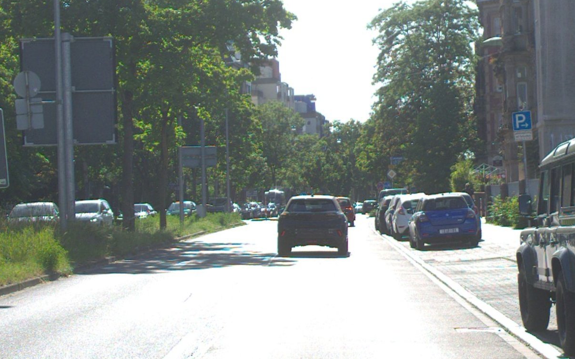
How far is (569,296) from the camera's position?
57.9ft

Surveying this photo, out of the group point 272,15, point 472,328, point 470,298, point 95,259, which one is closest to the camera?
point 472,328

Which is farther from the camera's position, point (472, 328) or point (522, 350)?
point (472, 328)

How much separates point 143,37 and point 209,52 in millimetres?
3153

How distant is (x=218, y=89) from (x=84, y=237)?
2617 cm

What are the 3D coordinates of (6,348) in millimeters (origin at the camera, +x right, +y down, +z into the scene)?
(-2743, 1645, 16015)

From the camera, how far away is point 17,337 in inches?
684

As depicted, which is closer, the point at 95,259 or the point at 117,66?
the point at 95,259

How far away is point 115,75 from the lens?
140 feet

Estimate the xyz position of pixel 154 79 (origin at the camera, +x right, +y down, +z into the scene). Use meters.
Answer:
(-4.05, -3.04, 50.09)

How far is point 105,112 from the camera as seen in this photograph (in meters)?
42.5

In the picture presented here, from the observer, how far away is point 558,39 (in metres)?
72.6

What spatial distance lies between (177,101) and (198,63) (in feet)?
16.2

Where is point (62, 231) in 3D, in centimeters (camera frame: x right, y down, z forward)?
(-440, 102, 3214)

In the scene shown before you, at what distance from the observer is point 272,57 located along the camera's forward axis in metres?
49.2

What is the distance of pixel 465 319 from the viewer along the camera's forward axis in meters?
19.8

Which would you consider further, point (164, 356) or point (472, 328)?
point (472, 328)

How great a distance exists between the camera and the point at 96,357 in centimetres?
1517

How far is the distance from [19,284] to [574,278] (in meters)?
13.1

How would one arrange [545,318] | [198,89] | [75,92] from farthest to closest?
[198,89]
[75,92]
[545,318]

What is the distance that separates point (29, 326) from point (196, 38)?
3231 cm

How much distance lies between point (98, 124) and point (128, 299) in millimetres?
19416

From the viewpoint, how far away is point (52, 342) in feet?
55.0
